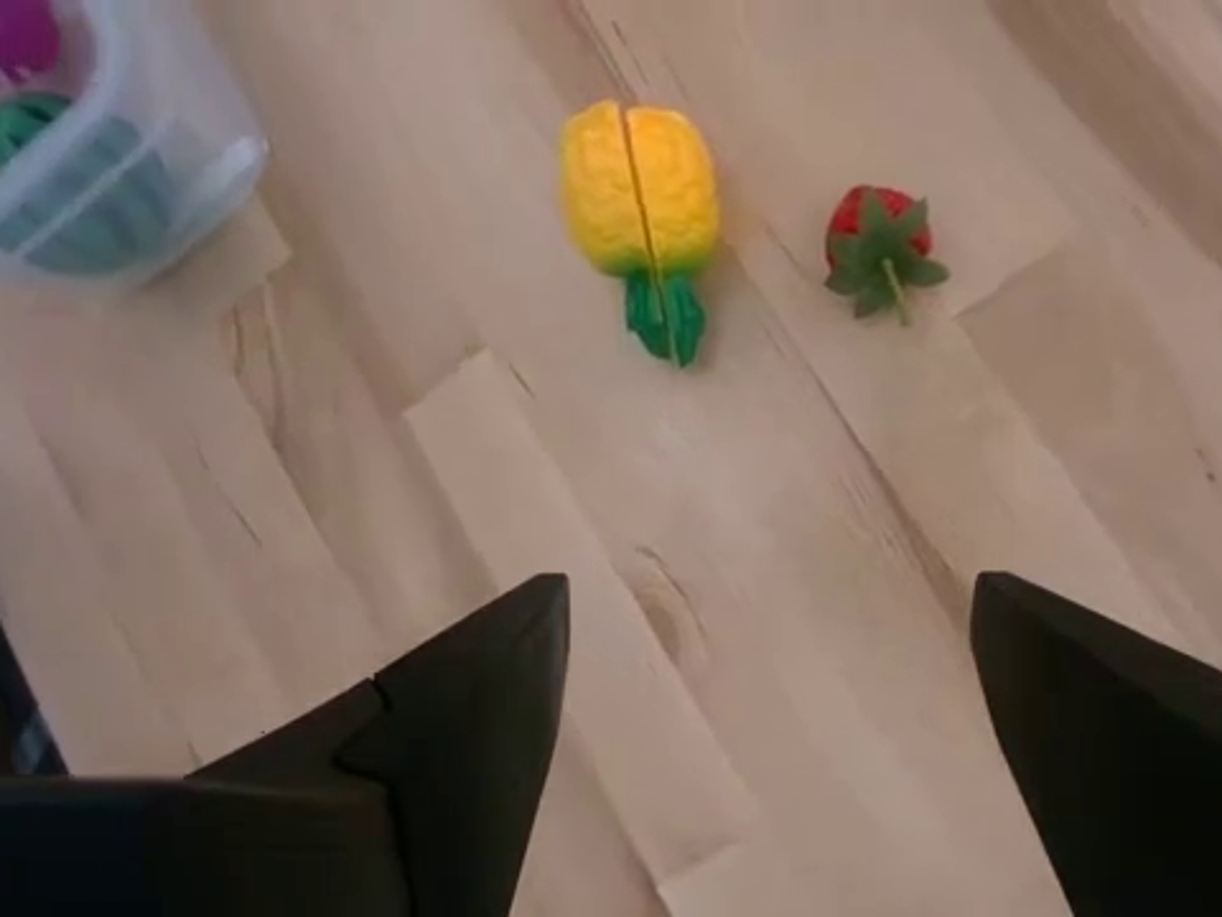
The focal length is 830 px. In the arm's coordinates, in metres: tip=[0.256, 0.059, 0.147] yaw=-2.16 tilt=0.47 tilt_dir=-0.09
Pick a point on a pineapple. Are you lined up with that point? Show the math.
Pineapple: at (642, 192)
Where the gripper would land: (860, 549)
Gap right in the image: about -0.061 m
Gap up in the image: about 0.106 m
Image right, in the arm's axes = (cos(yaw), sin(yaw)) = (cos(-2.16), sin(-2.16)) = (-0.556, -0.831)
Image up, in the arm's axes = (-sin(yaw), cos(yaw)) = (0.831, -0.556)
Move = gap right * image right + gap up * image up = -0.061 * (-0.556, -0.831) + 0.106 * (0.831, -0.556) = (0.122, -0.008) m
New position = tip + move = (0.256, 0.059) + (0.122, -0.008) = (0.378, 0.051) m
Length of the move = sqrt(0.122^2 + (-0.008)^2) = 0.122 m
Lined up (within 0.02 m)? 0.122 >= 0.02, so no
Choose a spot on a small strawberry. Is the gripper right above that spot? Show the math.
Small strawberry: at (879, 238)
Where the gripper would land: (860, 549)
Gap right in the image: about 0.007 m
Gap up in the image: about 0.092 m
Image right, in the arm's axes = (cos(yaw), sin(yaw)) = (cos(-2.16), sin(-2.16)) = (-0.556, -0.831)
Image up, in the arm's axes = (-sin(yaw), cos(yaw)) = (0.831, -0.556)
Move = gap right * image right + gap up * image up = 0.007 * (-0.556, -0.831) + 0.092 * (0.831, -0.556) = (0.073, -0.057) m
New position = tip + move = (0.256, 0.059) + (0.073, -0.057) = (0.329, 0.002) m
Length of the move = sqrt(0.073^2 + (-0.057)^2) = 0.093 m
Lined up (within 0.02 m)? 0.093 >= 0.02, so no
